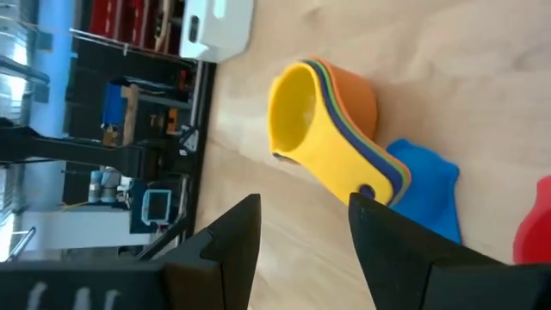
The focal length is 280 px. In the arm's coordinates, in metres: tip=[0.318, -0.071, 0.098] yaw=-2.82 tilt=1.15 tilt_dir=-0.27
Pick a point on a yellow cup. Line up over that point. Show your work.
Yellow cup: pixel (306, 140)
Where the gripper would land: (461, 205)
Gap right in the picture ≈ -0.060 m
Gap up in the picture ≈ 0.043 m
Picture right, in the arm's axes = (cos(yaw), sin(yaw)) = (cos(-2.82), sin(-2.82)) = (-0.949, -0.316)
Picture up, in the arm's axes = (-sin(yaw), cos(yaw)) = (0.316, -0.949)
Move = gap right × picture right + gap up × picture up = -0.060 × (-0.949, -0.316) + 0.043 × (0.316, -0.949) = (0.071, -0.022) m
Goal = tip + move = (0.318, -0.071) + (0.071, -0.022) = (0.389, -0.093) m
Distance to move = √(0.071² + (-0.022)²) = 0.074 m
Lined up already (within 0.02 m)? 0.074 ≥ 0.02, so no
